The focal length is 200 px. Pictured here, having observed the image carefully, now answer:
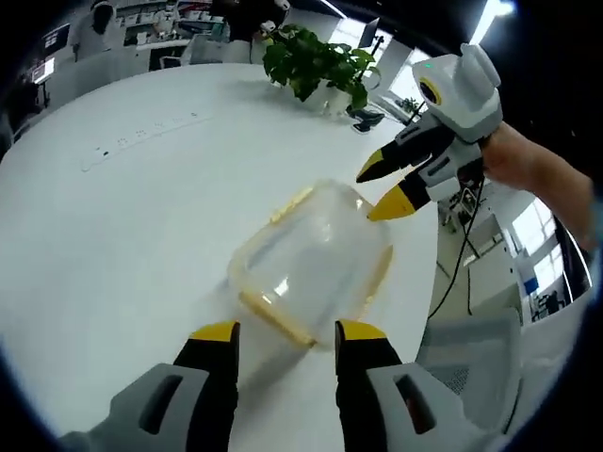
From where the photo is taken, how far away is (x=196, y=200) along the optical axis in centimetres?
23.1

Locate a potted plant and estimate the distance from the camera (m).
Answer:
(316, 61), 0.400 m

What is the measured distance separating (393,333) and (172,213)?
1.057 ft

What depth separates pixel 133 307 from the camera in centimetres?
13.4

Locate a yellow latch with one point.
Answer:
(274, 317)

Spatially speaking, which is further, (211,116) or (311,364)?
(211,116)

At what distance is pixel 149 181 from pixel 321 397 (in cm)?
33.9

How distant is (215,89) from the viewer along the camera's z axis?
0.46m

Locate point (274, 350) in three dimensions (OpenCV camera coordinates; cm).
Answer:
(-2.2, 11.8, 16.6)

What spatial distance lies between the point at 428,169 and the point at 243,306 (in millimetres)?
221

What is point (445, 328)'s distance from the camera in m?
0.23

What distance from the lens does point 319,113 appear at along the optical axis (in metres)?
0.57

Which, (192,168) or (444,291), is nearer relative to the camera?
(192,168)

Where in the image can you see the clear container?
(310, 262)

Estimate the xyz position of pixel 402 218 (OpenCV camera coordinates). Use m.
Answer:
(0.223, -0.021, 0.381)

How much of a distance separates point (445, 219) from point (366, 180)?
3.04 m

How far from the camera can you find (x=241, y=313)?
178 millimetres

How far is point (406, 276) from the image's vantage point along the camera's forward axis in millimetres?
289

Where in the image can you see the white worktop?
(122, 217)

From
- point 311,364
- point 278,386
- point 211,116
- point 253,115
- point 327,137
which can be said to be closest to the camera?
point 278,386

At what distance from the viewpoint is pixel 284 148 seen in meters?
0.36
